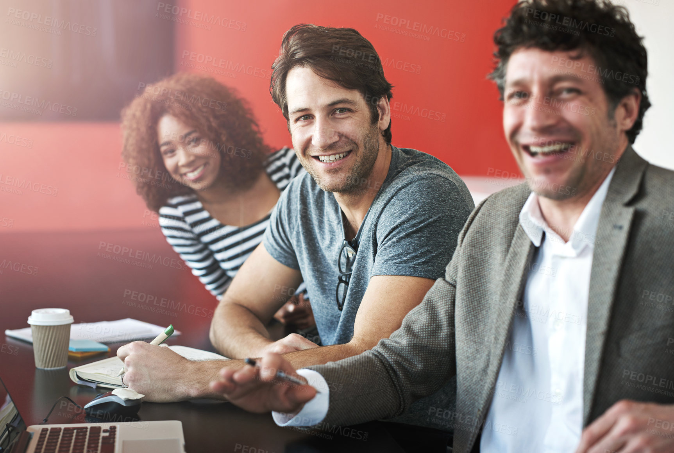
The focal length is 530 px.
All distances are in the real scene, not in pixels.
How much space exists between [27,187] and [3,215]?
0.54 feet

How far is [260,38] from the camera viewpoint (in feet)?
8.37

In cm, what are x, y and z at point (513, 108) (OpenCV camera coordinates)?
(33, -22, 98)

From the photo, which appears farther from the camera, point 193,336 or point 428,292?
point 193,336

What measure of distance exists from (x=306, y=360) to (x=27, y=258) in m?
1.83

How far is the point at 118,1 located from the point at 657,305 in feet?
8.08

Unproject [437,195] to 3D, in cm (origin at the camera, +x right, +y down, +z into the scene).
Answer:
(28, -9, 146)

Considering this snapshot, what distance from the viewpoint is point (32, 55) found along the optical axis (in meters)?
2.36

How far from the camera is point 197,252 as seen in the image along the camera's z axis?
8.46 feet

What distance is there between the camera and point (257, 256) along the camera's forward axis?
6.28 feet

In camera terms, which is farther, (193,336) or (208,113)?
(208,113)

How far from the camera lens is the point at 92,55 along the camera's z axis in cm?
241

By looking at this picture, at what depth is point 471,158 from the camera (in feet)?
9.27

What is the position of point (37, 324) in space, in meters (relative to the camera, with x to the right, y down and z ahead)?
(-0.76, 0.25, 1.34)

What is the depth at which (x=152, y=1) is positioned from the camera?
2.45 m

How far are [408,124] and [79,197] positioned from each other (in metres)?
1.65

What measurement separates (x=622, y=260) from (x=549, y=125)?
258mm

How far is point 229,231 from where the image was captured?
2549 millimetres

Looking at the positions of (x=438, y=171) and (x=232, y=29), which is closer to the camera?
(x=438, y=171)

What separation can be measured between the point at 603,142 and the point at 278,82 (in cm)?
109

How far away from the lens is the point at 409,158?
5.57 feet

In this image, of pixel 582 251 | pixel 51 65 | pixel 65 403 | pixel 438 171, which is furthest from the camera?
pixel 51 65

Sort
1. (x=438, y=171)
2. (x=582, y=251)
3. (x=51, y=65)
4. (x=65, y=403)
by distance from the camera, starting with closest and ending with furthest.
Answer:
(x=582, y=251), (x=65, y=403), (x=438, y=171), (x=51, y=65)
